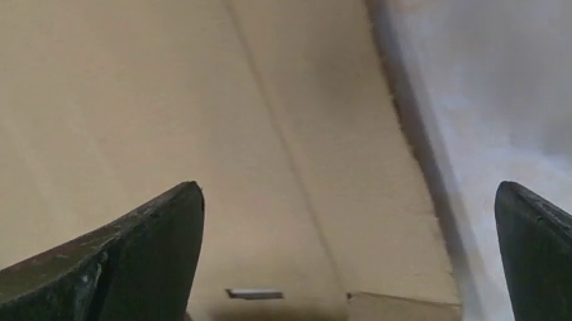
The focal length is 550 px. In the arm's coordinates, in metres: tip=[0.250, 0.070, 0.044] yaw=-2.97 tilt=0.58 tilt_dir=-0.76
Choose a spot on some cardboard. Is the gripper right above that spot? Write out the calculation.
Cardboard: at (100, 46)
Spot straight below the gripper: (388, 140)
Gap right in the picture ~ -0.113 m
Gap up in the picture ~ 0.021 m
Picture right, in the arm's axes = (cos(yaw), sin(yaw)) = (cos(-2.97), sin(-2.97)) = (-0.985, -0.171)
Picture up, in the arm's axes = (-sin(yaw), cos(yaw)) = (0.171, -0.985)
Move = gap right * picture right + gap up * picture up = -0.113 * (-0.985, -0.171) + 0.021 * (0.171, -0.985) = (0.115, -0.001) m
Target = tip + move = (0.250, 0.070) + (0.115, -0.001) = (0.365, 0.069) m
Distance to move = sqrt(0.115**2 + (-0.001)**2) = 0.115 m
Lined up (within 0.02 m)? 0.115 >= 0.02, so no
